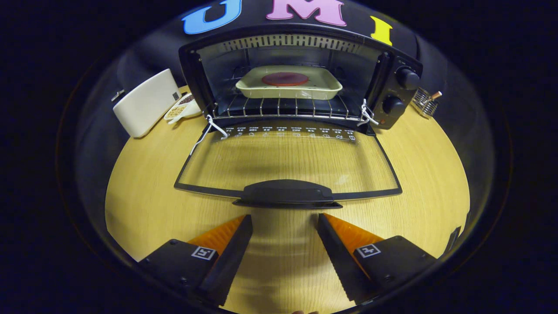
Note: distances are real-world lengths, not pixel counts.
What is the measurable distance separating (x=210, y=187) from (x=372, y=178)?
0.745ft

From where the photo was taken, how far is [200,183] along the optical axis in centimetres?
18.1

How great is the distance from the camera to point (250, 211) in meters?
0.162

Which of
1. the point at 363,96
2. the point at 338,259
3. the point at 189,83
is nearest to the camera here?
the point at 338,259

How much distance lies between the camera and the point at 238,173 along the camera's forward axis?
19.0 centimetres

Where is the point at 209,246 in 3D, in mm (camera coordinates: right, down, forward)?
(-55, 72, 78)

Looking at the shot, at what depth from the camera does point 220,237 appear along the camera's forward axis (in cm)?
9.5

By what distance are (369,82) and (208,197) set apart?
0.990ft

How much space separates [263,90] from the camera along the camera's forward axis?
0.162m

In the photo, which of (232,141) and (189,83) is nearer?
(189,83)

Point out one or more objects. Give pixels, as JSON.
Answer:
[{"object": "small wire holder", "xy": [425, 104]}, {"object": "white box-like appliance", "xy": [146, 102]}, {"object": "black toaster oven", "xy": [394, 93]}, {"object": "wire rack", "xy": [283, 109]}, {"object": "cream baking tray", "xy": [322, 89]}]

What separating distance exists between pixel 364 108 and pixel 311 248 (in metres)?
0.224

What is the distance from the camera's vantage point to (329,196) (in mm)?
153

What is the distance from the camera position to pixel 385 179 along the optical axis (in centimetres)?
17.4

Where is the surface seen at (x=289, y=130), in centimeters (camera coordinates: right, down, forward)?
(1.1, -6.0, 22.4)

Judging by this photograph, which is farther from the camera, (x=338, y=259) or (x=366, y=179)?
(x=366, y=179)

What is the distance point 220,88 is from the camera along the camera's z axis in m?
0.199

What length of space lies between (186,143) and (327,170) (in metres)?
0.256
